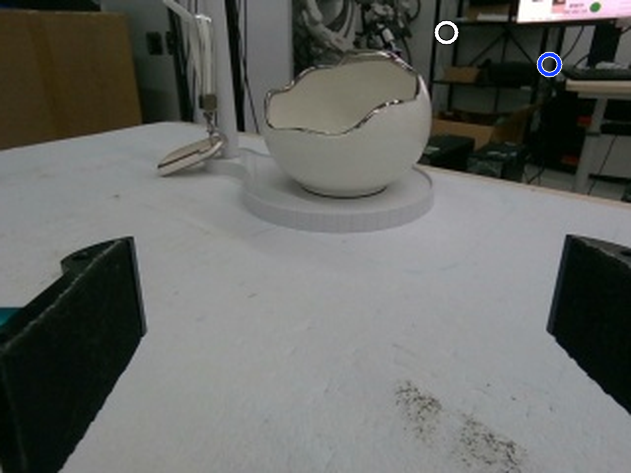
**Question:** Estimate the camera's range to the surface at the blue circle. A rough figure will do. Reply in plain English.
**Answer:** Around 110 in.

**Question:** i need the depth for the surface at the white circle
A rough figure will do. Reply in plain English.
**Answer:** It's roughly 120 in from the lens.

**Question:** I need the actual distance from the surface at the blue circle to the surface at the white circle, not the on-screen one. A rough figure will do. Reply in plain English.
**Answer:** Roughly 28 in in a straight line.

